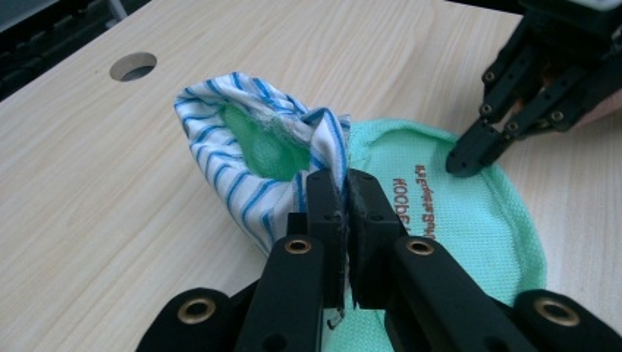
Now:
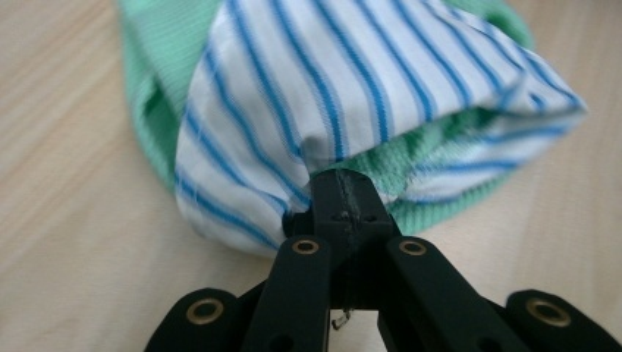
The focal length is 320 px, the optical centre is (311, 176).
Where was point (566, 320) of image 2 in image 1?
on the gripper
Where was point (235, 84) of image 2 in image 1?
hidden
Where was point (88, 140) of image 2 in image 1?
hidden
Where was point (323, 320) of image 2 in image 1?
on the gripper
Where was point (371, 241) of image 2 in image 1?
on the gripper
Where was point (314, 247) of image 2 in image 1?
on the gripper
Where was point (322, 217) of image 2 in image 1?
on the gripper
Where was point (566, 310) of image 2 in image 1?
on the gripper
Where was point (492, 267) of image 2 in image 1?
out of view
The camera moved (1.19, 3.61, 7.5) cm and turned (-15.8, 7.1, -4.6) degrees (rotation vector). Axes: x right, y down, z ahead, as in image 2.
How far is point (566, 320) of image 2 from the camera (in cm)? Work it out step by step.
Same point in image 1: it moves with the camera, so can't triangulate
Estimated depth ≈ 5.3 cm
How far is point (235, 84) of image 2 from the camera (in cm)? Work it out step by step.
Same point in image 1: hidden, so can't triangulate
Estimated depth ≈ 8.9 cm
